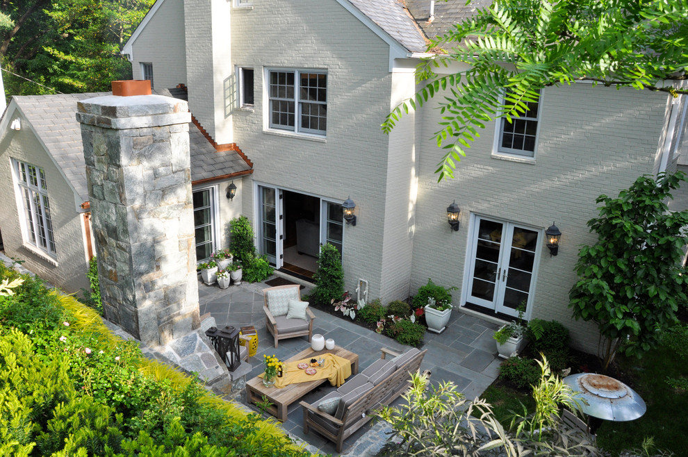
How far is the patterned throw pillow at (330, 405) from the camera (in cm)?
786.7
